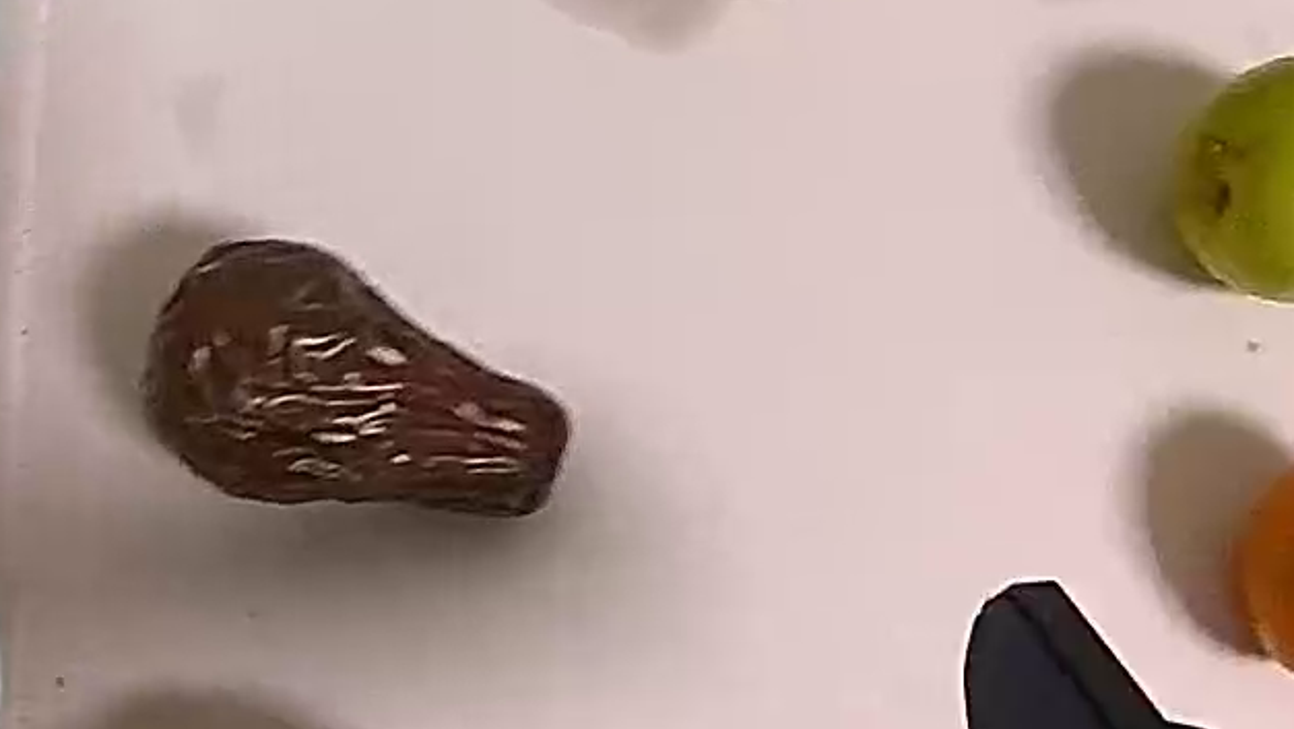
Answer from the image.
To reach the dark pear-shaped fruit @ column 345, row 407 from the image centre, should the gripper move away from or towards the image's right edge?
Away from

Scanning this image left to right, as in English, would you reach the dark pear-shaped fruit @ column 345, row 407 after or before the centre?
Before

